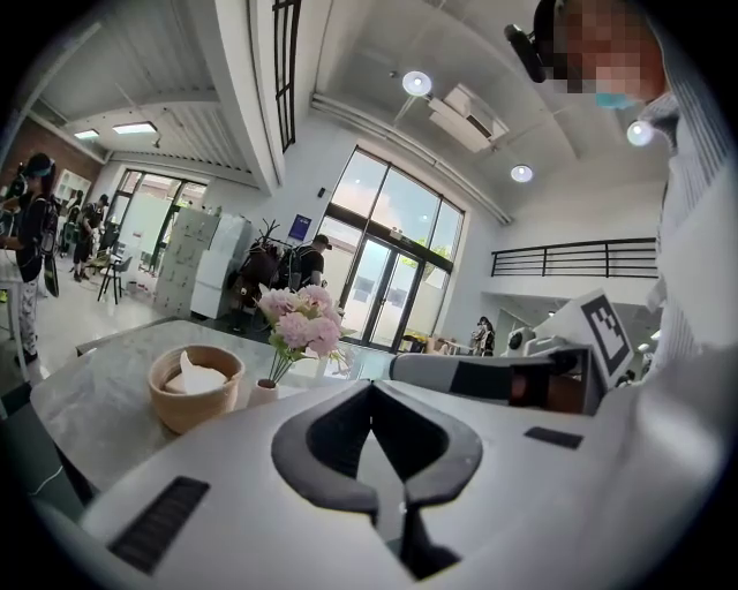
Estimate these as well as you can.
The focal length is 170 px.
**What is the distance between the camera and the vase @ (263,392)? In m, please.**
0.234

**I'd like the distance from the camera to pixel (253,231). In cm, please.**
280.1

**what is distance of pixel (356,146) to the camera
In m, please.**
3.601

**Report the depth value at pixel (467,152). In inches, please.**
147.9

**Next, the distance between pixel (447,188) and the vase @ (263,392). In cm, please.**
547.6

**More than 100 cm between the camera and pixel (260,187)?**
yes

